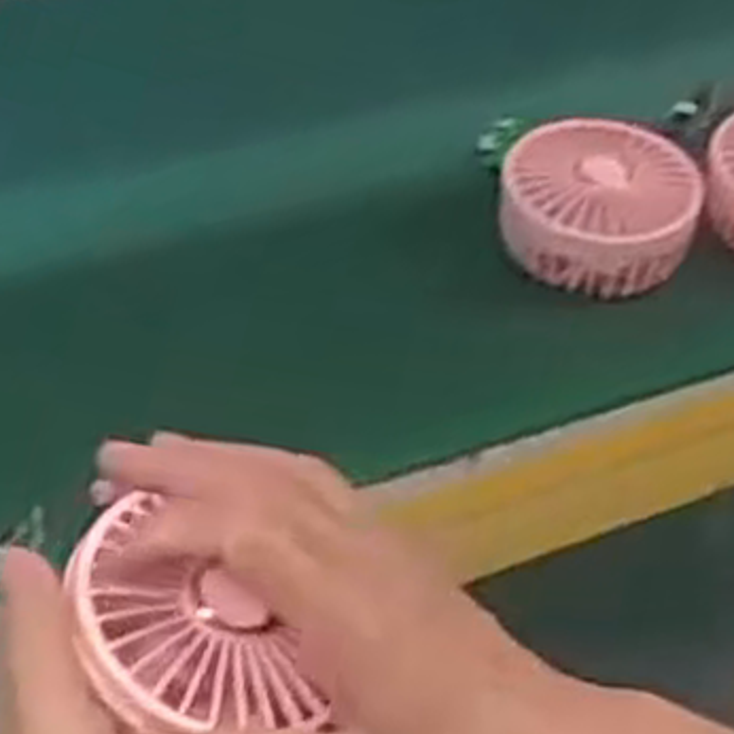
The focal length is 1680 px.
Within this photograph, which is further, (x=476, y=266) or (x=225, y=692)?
(x=476, y=266)

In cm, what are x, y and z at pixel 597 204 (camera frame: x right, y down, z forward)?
(9.9, -7.0, 71.8)

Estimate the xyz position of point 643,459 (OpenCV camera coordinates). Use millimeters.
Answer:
(108, 36, 652)

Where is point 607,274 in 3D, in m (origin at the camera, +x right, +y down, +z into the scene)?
(0.105, -0.040, 0.730)

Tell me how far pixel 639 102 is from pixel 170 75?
0.854ft

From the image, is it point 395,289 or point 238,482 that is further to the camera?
point 395,289

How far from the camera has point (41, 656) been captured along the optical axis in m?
0.456

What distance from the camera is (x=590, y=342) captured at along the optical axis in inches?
29.81

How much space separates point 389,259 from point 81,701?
34.1 cm

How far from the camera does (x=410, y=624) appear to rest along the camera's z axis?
45.5 centimetres

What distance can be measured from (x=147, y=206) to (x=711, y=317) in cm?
26.8

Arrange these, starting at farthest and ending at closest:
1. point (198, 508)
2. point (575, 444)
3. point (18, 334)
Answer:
point (18, 334)
point (575, 444)
point (198, 508)

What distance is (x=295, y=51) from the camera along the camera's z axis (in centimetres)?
95.9

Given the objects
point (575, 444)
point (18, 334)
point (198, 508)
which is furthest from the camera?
point (18, 334)

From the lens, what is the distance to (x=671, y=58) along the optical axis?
92.8 cm

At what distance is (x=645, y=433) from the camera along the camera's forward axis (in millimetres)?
662

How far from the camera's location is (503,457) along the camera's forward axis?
0.662 m

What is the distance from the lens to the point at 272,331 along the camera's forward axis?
754 millimetres

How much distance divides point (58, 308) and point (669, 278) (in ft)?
0.872

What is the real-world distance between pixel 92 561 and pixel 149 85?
1.691 feet

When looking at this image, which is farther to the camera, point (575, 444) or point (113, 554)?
point (575, 444)

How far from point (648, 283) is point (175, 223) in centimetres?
22.9

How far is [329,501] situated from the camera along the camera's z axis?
0.501m
